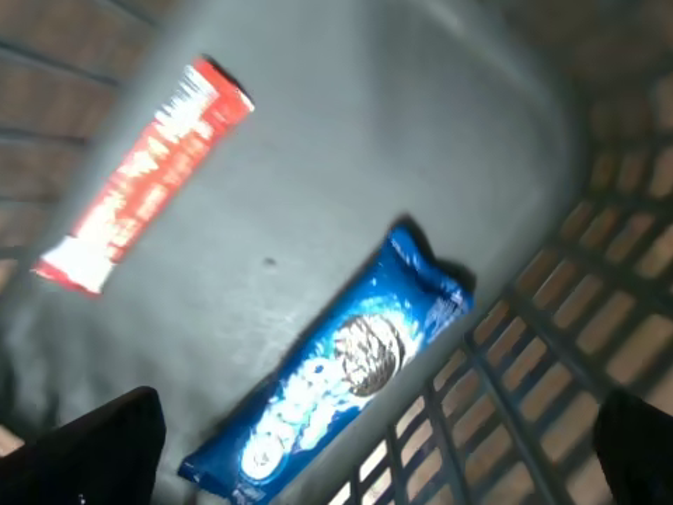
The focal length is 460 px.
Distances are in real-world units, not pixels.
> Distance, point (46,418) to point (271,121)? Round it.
0.24 meters
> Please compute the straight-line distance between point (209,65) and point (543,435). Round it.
0.24 meters
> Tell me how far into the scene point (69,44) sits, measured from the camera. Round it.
0.21 meters
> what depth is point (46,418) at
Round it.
0.31 meters
